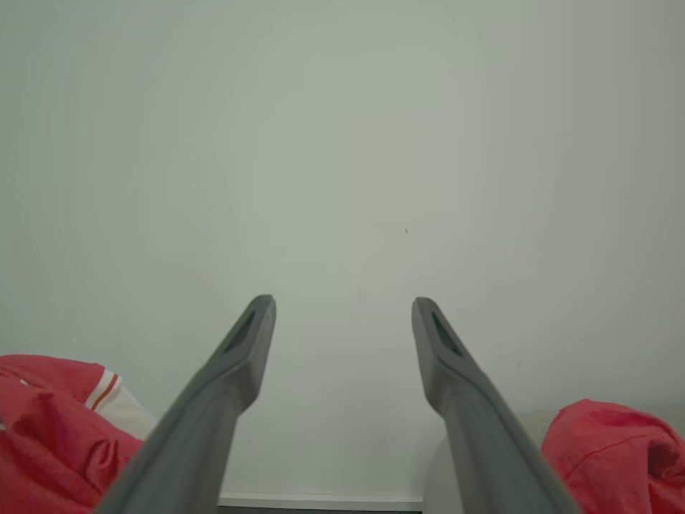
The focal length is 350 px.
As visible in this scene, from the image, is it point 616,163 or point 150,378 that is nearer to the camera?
point 616,163

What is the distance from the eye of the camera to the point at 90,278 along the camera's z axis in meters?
0.674

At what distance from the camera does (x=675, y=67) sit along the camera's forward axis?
1.572 feet

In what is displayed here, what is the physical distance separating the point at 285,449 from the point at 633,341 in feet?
2.156

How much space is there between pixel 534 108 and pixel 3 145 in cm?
94.8

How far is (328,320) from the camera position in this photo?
616 millimetres

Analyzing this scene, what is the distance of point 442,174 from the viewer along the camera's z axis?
55.7 centimetres

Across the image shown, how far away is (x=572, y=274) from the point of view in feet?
1.788

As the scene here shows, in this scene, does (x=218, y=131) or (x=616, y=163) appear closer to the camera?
(x=616, y=163)

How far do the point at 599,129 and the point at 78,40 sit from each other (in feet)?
2.829

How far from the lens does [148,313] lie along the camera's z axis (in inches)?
26.18

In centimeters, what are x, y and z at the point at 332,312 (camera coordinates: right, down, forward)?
(-2.1, 9.9, 61.3)

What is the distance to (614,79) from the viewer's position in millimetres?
497

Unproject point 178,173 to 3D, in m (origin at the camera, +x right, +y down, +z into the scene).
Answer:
(-0.290, -0.145, 0.621)

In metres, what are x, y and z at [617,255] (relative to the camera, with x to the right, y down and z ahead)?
(0.429, -0.004, 0.529)

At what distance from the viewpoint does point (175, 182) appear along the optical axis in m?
0.624

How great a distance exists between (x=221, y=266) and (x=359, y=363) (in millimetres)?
307

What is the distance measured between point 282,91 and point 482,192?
0.356 meters

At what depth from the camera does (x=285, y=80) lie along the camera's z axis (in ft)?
1.878

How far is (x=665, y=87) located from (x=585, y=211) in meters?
0.199

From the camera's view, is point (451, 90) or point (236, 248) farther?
point (236, 248)
